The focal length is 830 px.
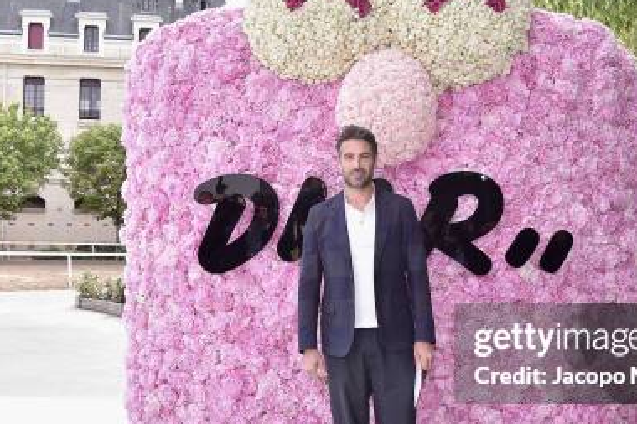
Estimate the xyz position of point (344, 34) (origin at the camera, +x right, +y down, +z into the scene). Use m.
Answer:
(0.14, -0.95, 4.51)

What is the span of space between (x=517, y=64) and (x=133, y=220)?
8.14 ft

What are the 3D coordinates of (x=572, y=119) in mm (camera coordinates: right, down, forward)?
(1457, -529, 4728)

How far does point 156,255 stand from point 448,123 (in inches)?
74.3

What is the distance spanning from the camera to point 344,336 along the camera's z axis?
383 centimetres

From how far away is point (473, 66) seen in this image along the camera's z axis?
14.9 feet

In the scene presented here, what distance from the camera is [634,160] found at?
4.91 m

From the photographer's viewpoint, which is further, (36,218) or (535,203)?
(36,218)

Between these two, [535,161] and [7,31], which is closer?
[535,161]

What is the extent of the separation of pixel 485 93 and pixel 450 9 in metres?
0.53

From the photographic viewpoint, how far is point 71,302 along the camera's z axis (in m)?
19.4

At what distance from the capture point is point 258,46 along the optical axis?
4655 mm

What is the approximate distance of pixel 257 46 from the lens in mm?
4672

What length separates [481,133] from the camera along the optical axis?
4.68 m

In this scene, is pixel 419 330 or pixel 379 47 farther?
pixel 379 47

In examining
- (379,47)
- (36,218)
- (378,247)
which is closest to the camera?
(378,247)

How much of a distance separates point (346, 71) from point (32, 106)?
44284 mm

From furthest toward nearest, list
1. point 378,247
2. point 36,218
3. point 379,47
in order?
point 36,218, point 379,47, point 378,247

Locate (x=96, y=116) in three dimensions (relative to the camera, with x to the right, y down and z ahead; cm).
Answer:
(-1187, -510, 4551)

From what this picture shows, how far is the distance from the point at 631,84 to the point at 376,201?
1990mm

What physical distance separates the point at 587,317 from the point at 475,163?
1132mm

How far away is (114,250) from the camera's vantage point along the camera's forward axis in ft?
129

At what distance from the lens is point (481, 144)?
4.67 meters
